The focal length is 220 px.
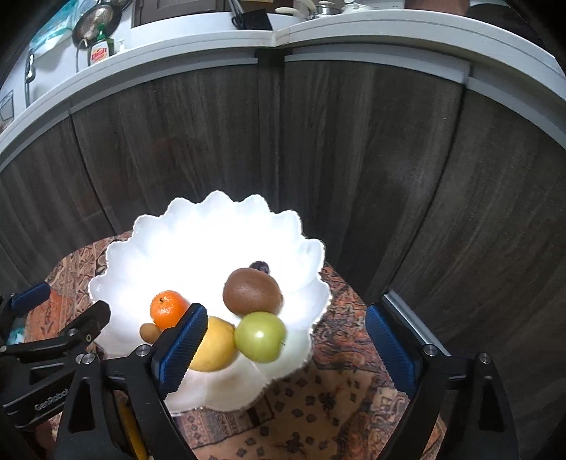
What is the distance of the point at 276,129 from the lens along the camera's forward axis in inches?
18.36

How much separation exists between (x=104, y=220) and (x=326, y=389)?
21.22 inches

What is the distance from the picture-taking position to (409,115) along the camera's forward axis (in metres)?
0.185

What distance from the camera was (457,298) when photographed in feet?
0.681

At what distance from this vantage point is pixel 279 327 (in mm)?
185

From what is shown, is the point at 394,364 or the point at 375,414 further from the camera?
the point at 375,414

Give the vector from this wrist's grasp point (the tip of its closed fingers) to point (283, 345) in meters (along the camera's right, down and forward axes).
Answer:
(-0.003, 0.058, 0.058)

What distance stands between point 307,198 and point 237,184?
7.18 inches

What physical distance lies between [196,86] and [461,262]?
51.4 centimetres

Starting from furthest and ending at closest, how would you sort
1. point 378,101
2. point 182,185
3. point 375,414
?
point 182,185
point 378,101
point 375,414

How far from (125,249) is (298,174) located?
1.197 feet

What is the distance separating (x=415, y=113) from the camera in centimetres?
17.8

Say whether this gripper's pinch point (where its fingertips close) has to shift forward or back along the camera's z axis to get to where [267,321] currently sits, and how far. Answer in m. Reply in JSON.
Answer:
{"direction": "forward", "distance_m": 0.053}

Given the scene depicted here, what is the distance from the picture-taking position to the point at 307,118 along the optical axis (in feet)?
1.155

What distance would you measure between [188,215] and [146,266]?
9.8 cm

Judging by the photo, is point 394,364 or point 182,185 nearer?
point 394,364

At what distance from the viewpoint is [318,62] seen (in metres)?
0.259

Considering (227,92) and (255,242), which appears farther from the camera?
(227,92)

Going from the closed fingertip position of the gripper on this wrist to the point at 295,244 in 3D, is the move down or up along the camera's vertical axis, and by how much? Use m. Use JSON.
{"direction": "up", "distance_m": 0.035}

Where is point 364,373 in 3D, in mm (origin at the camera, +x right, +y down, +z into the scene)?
(84, 138, 192)

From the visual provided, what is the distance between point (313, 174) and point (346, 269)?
0.195 meters

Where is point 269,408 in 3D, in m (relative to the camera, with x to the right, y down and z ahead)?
(-0.017, 0.161, 0.169)

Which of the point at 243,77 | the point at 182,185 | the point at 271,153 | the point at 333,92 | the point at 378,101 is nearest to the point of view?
the point at 378,101

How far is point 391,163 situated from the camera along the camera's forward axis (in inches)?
9.41

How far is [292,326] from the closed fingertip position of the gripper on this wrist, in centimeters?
9.6

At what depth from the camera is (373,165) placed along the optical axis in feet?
0.877

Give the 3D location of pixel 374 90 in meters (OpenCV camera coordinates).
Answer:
(0.110, -0.191, 0.207)
